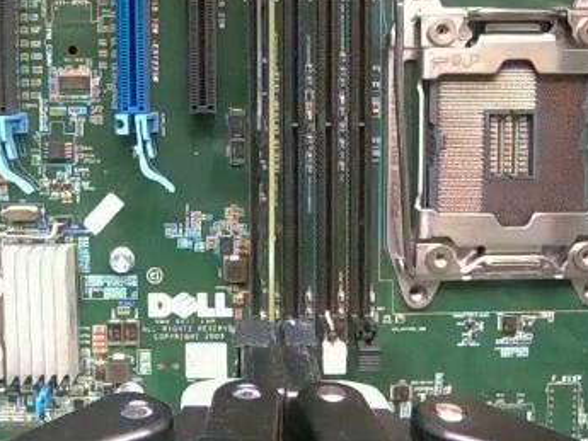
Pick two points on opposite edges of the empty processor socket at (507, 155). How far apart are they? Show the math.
Actual size ≈ 8.4 cm
Opposite edges: (506, 10), (509, 280)
Apparent size = sqrt((509 - 506)^2 + (280 - 10)^2) = 270 px
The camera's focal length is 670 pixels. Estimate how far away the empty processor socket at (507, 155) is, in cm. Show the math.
Depth = focal length * actual size / apparent size = 670 * 8.4 / 270 = 20.8 cm
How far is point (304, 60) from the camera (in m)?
0.208
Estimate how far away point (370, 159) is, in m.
0.208
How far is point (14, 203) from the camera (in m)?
0.211
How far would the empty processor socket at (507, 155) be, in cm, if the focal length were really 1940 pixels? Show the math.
Depth = focal length * actual size / apparent size = 1940 * 8.4 / 270 = 60.4 cm
